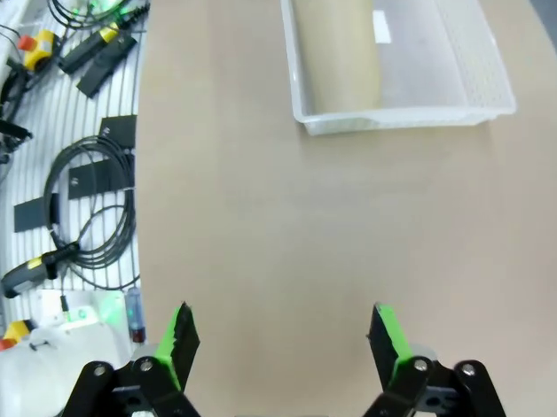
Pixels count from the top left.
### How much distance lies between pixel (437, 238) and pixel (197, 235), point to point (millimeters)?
Somewhere around 248 mm.

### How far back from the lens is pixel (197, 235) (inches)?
Roughly 13.0 in.

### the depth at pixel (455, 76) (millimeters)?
Close to 316 mm.

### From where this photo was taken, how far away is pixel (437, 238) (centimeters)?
Roughly 29.8 cm.

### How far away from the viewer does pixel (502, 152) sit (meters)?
About 0.298 m.

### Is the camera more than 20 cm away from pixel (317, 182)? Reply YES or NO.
YES

